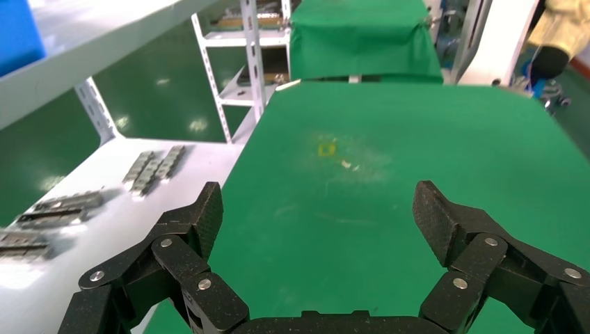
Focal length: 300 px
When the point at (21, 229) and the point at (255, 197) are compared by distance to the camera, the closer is the point at (255, 197).
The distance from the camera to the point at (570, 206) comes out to 434mm.
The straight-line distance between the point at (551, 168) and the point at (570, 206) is 84mm.
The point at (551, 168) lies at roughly 493mm from the camera.
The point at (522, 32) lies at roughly 1509mm from the camera.
